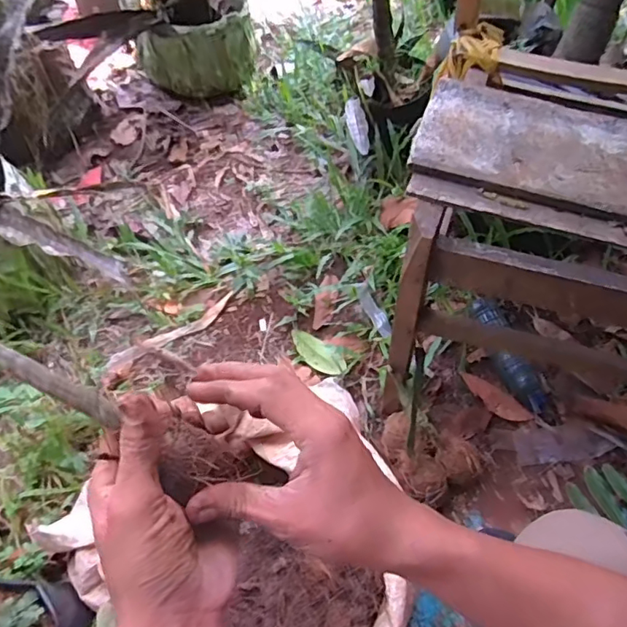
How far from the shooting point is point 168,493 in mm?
286

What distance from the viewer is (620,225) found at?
0.531 meters

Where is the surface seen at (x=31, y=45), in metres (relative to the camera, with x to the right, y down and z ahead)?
(-0.547, -0.530, 1.177)

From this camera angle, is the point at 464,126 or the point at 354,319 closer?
the point at 464,126

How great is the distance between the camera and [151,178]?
1340mm

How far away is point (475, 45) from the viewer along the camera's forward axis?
0.700 meters

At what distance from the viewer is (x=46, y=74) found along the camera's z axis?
1210 millimetres

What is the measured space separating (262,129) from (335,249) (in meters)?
0.507

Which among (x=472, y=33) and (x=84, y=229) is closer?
(x=472, y=33)

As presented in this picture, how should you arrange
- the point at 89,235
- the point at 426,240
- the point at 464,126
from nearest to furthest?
1. the point at 426,240
2. the point at 464,126
3. the point at 89,235

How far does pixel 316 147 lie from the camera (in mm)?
1336

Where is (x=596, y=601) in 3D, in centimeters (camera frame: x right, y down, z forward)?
(16.1, 16.4, 27.7)

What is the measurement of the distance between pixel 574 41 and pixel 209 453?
1044 mm

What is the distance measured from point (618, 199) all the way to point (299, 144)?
94.9 centimetres

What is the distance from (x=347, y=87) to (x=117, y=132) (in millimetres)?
608

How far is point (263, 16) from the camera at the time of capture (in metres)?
1.849

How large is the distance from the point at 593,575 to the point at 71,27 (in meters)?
1.388

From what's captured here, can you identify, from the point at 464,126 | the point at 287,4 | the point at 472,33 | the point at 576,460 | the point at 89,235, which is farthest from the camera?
the point at 287,4

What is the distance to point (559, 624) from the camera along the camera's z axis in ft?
0.900

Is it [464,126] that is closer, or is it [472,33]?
[464,126]

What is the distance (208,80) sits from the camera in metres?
1.450

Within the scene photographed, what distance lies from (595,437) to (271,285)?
67.5 cm

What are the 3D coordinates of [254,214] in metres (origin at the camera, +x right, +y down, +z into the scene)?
(-0.121, -0.216, 1.218)
